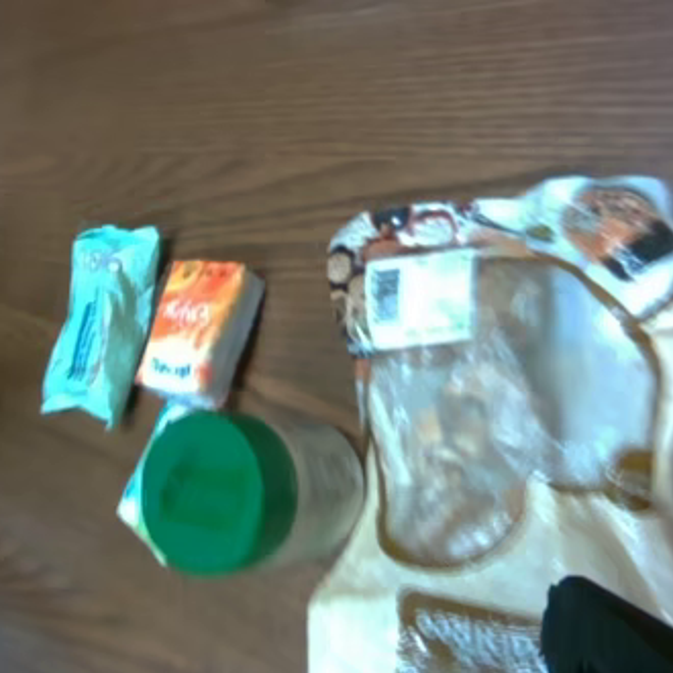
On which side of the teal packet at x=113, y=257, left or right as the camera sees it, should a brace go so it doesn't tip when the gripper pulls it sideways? Right.
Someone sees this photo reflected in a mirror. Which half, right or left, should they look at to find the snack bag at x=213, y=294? Right.
